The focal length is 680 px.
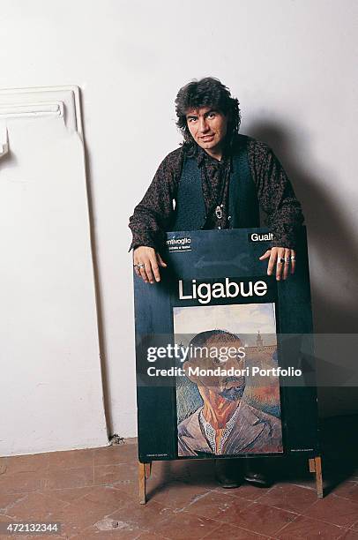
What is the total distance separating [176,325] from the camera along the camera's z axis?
104 inches

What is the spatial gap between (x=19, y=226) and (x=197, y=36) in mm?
1224

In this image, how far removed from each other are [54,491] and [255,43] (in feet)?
7.28

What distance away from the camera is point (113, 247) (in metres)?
3.27

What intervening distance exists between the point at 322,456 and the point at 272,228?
113cm

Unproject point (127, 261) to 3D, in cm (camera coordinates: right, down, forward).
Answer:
(-25, -4, 329)

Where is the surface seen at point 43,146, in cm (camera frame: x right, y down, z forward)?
(-63, -57, 315)

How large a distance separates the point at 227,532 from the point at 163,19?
2.25 m

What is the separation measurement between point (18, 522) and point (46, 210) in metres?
1.38

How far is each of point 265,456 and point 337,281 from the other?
115 centimetres

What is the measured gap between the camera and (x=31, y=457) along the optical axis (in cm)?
326

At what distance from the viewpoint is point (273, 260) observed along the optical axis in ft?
8.43

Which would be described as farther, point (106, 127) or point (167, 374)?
point (106, 127)

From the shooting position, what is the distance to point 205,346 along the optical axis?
2.64m

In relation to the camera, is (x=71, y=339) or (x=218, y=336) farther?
(x=71, y=339)

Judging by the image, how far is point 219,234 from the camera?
261 centimetres

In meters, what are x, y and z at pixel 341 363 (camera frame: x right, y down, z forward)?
(0.83, 0.48, 3.47)

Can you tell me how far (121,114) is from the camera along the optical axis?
10.5 feet

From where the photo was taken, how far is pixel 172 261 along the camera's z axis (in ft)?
8.68

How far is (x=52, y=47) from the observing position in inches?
124

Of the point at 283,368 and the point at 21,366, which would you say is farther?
the point at 21,366
